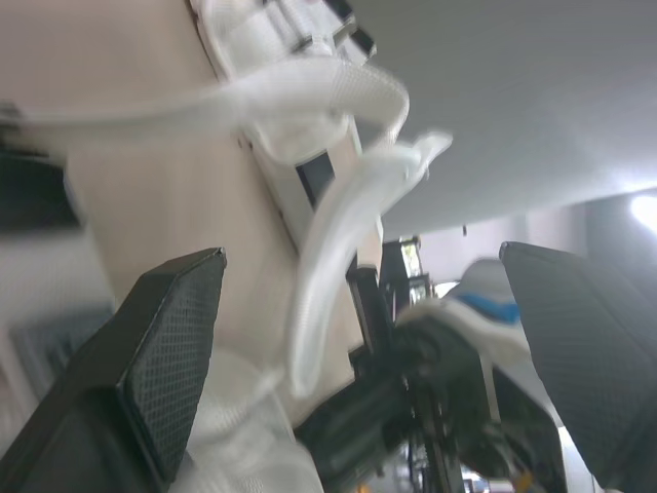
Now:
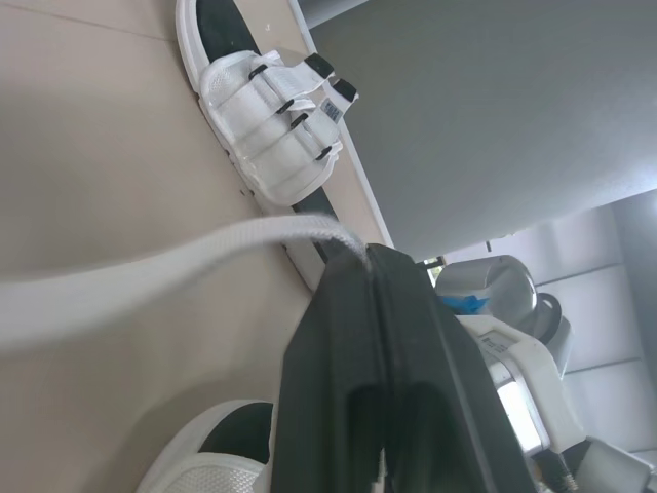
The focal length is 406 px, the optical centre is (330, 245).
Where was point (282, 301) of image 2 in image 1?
[274, 276]
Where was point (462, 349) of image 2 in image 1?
on the gripper
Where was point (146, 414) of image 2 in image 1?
hidden
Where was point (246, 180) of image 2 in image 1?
[246, 130]
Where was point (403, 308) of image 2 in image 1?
on the gripper
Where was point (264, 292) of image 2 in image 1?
[256, 264]
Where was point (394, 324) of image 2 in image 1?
on the gripper
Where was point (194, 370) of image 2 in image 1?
hidden
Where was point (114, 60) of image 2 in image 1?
out of view
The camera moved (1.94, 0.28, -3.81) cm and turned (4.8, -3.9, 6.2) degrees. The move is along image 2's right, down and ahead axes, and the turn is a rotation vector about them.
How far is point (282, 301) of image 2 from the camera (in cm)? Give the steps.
In image 1: (274, 276)
Lens distortion: small
Without the rotation = (274, 276) rotated by (-4.8, 3.9, -6.2) degrees = (307, 315)
Parallax in x = 307 - 282 = 25 px
Pixels from centre = 307 - 330 = -23 px
Depth = (focal length * move right - pixels from centre * move ahead) / parallax = (406 * 1.94 - (-23) * (-3.81)) / 25 = (787.64 - 87.63) / 25 = 700.01 / 25 = 28.0 cm
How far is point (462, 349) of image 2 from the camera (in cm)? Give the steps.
In image 1: it moves with the camera, so can't triangulate
Depth by eye ≈ 6.4 cm
